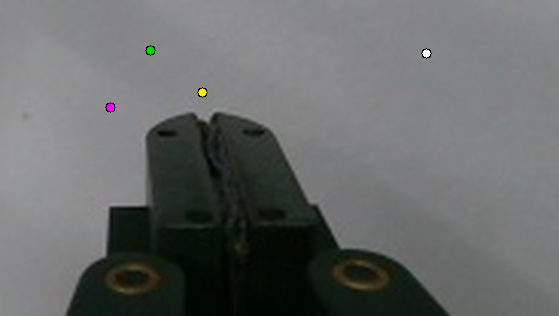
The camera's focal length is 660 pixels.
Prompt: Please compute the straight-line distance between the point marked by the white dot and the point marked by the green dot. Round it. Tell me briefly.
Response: Around 3 in, point to point.

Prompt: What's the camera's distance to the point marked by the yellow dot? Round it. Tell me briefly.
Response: 7 in from the camera.

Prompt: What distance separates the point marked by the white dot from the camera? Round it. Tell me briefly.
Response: Looks like 7 in.

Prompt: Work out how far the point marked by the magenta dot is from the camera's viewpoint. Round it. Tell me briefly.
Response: Somewhere near 7 in.

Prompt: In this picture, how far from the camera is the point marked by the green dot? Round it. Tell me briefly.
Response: About 7 in from the camera.

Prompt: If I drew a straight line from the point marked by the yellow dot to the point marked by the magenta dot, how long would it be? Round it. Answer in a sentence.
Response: They're about 1 in apart.

